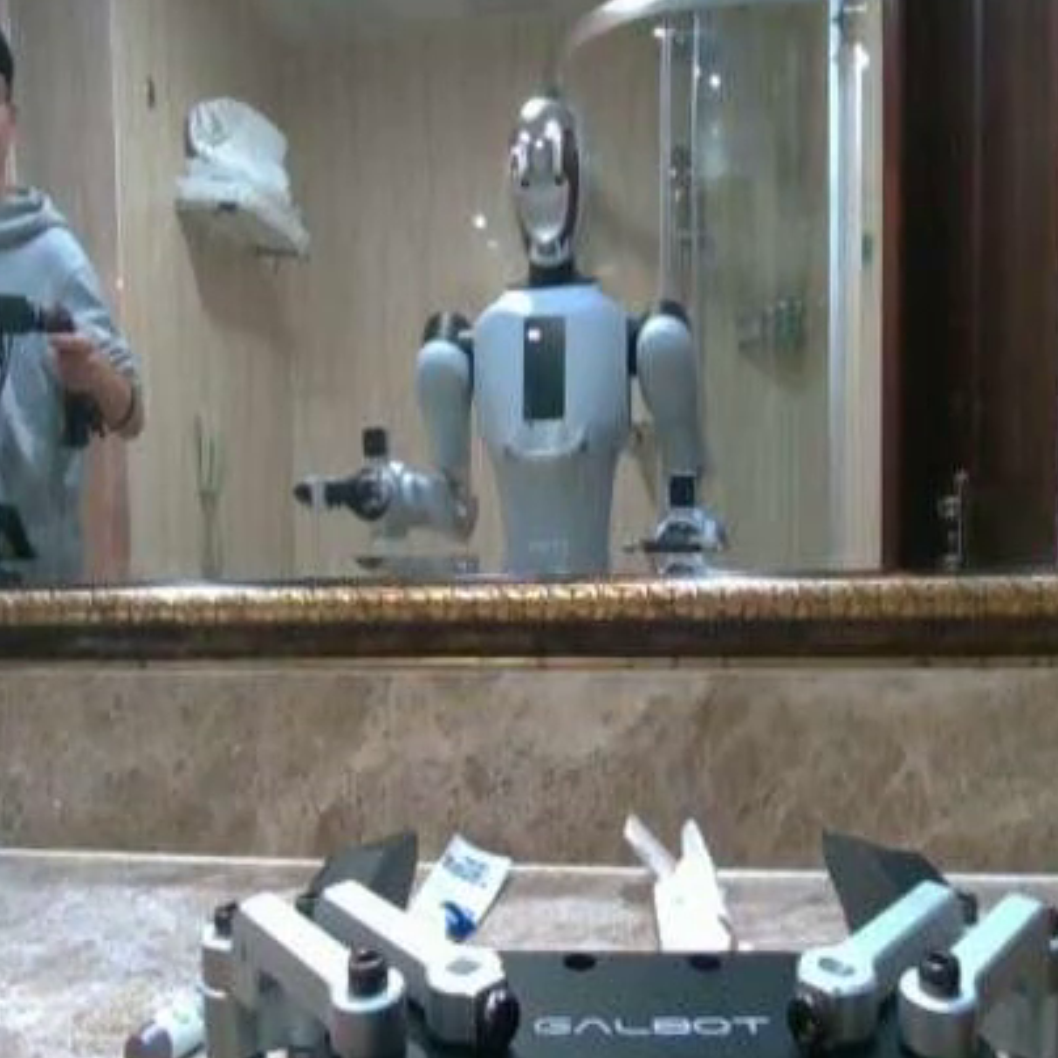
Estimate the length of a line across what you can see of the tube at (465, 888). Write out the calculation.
Real span ≈ 5.2 cm
Edge pixels: (432, 866), (490, 906)
Span in the image = sqrt((490 - 432)^2 + (906 - 866)^2) = 70 px
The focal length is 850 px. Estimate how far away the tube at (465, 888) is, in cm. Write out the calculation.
Depth = focal length * real span / span in the image = 850 * 5.2 / 70 = 63.1 cm
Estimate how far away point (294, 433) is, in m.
3.139
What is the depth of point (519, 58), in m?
3.057
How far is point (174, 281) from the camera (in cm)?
244.2
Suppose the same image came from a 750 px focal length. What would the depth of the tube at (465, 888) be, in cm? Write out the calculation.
Depth = focal length * real span / span in the image = 750 * 5.2 / 70 = 55.7 cm
